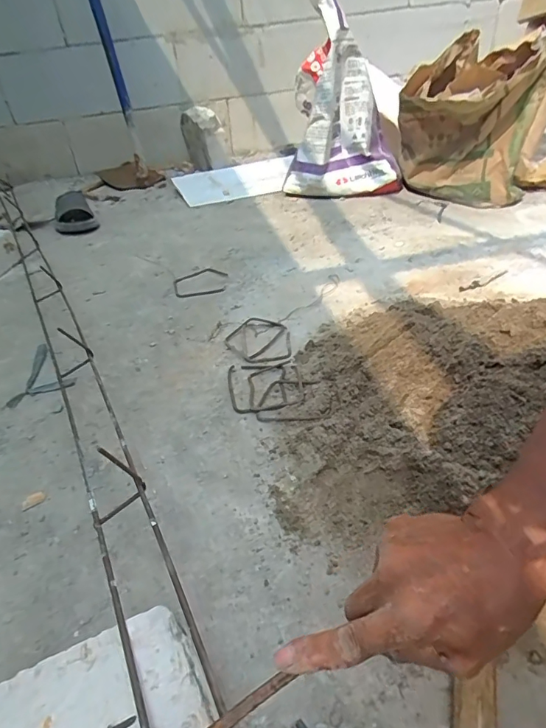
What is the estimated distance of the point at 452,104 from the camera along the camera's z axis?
1.06 m

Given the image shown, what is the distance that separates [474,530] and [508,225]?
1032 mm

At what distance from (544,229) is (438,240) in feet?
0.82

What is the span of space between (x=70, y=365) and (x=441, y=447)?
1.843 ft

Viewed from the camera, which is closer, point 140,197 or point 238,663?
point 238,663

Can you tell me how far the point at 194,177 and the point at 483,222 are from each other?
901mm

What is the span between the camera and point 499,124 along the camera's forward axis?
43.37 inches

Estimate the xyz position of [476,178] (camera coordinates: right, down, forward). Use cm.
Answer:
(50.2, -45.8, 117.0)

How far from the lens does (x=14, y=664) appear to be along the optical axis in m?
0.38

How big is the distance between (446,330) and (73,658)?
0.56 metres

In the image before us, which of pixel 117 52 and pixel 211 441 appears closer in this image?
pixel 211 441

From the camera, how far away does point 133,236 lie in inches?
46.12

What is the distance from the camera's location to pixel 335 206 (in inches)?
49.81

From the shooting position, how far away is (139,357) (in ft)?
2.44

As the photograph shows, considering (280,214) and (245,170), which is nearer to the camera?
(280,214)

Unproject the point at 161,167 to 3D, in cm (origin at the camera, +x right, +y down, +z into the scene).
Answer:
(-41.6, -72.9, 170.4)

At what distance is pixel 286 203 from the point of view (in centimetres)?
133.8

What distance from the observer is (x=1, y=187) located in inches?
59.51

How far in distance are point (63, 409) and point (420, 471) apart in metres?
0.49

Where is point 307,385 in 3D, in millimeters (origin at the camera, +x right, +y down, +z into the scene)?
(48, 30, 637)

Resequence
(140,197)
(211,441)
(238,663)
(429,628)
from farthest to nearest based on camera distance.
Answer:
(140,197), (211,441), (238,663), (429,628)

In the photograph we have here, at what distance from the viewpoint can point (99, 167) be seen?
185.5 cm

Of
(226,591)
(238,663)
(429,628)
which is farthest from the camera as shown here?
(226,591)
